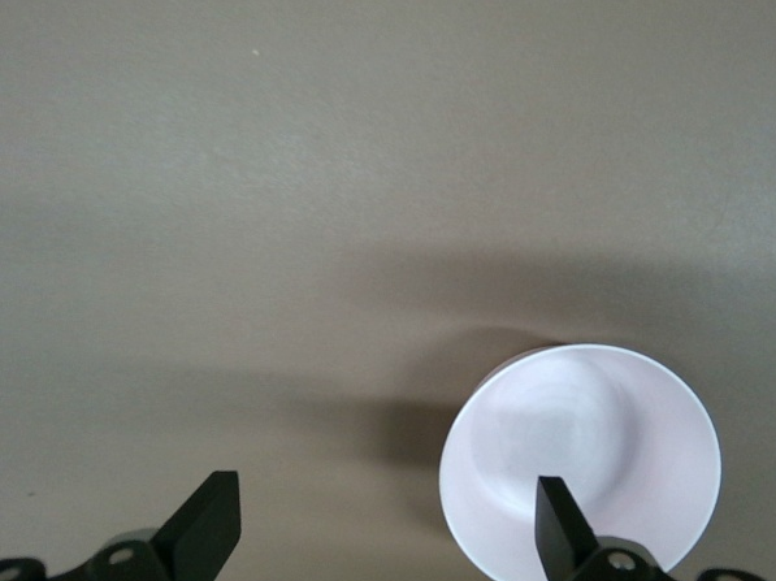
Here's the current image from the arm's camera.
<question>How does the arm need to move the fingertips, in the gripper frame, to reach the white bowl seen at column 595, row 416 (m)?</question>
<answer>right: 0.099 / up: 0.003 / forward: 0.089</answer>
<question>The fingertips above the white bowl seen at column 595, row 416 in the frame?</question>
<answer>no</answer>
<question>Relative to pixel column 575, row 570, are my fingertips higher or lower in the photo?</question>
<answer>higher</answer>
